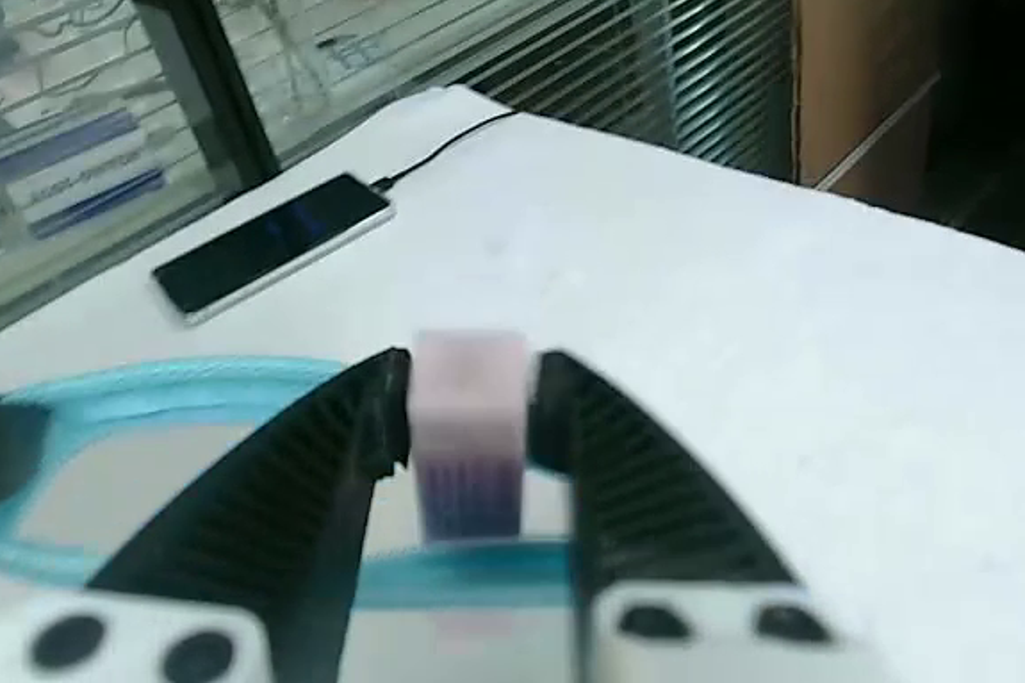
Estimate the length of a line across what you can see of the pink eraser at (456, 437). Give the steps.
True size ≈ 1.8 cm
Opposite edges: (410, 437), (526, 437)
Size in pixels = 526 − 410 = 116 px
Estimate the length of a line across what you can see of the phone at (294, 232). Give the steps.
True size ≈ 17.7 cm
Opposite edges: (168, 298), (391, 182)
Size in pixels = √((391 − 168)² + (298 − 182)²) = 251 px
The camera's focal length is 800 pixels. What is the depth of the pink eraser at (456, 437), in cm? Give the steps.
Depth = focal length × true size ÷ size in pixels = 800 × 1.8 ÷ 116 = 12.4 cm
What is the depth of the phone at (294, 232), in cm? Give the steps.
Depth = focal length × true size ÷ size in pixels = 800 × 17.7 ÷ 251 = 56.4 cm
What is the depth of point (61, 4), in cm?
60.9
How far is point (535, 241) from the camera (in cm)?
51.1
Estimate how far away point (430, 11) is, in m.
0.808
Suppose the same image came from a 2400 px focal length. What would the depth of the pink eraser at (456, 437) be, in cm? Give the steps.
Depth = focal length × true size ÷ size in pixels = 2400 × 1.8 ÷ 116 = 37.2 cm
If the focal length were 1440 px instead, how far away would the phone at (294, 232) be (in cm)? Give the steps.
Depth = focal length × true size ÷ size in pixels = 1440 × 17.7 ÷ 251 = 101.5 cm
